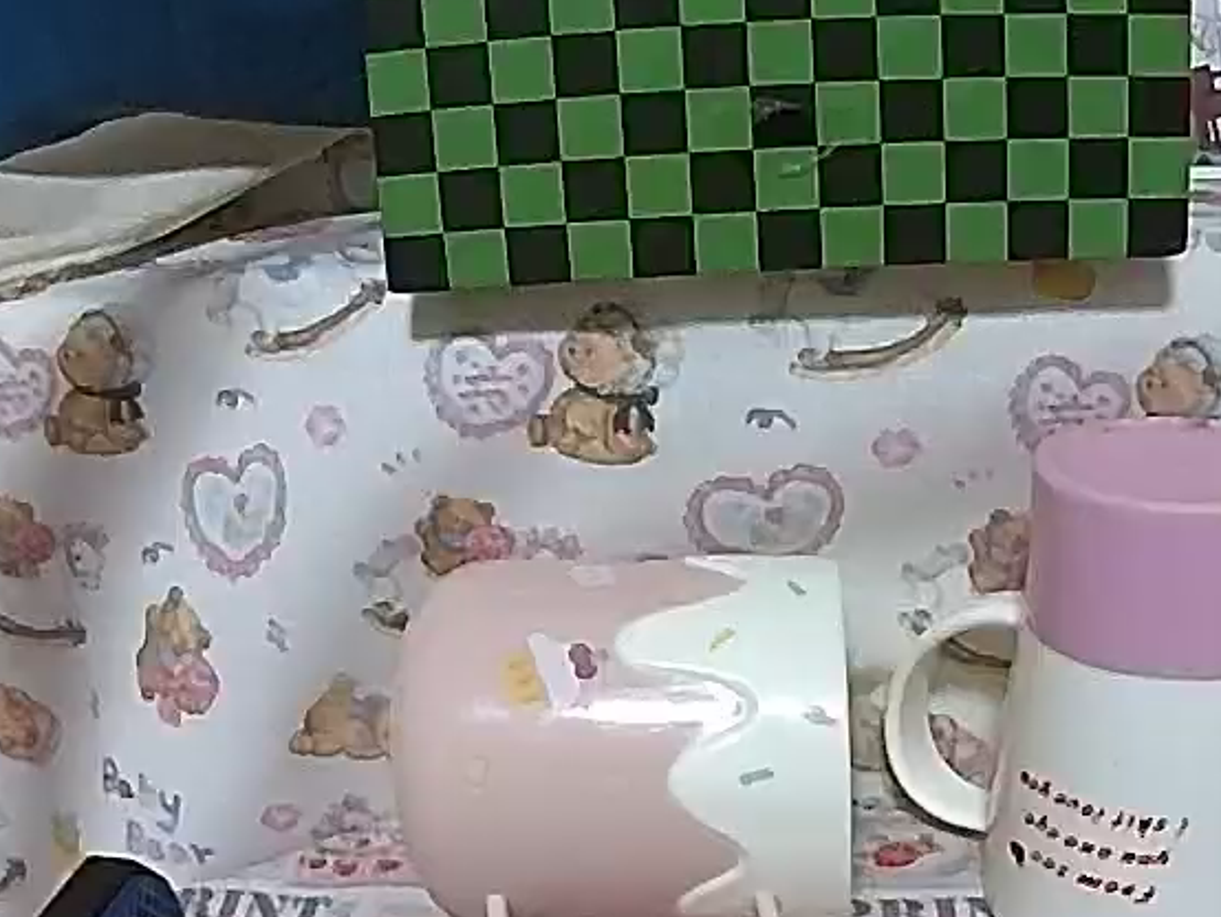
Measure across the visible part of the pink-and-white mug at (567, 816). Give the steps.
Actual size ≈ 9.1 cm
Endpoints: (402, 816), (851, 816)
Apparent size = 851 - 402 = 449 px
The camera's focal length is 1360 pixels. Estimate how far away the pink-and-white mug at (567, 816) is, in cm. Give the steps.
Distance from the camera = focal length × actual size / apparent size = 1360 × 9.1 / 449 = 27.6 cm
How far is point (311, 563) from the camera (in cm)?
31.6
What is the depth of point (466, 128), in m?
0.274
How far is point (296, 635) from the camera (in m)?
0.319
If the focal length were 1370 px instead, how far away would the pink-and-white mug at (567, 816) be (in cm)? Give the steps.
Distance from the camera = focal length × actual size / apparent size = 1370 × 9.1 / 449 = 27.8 cm
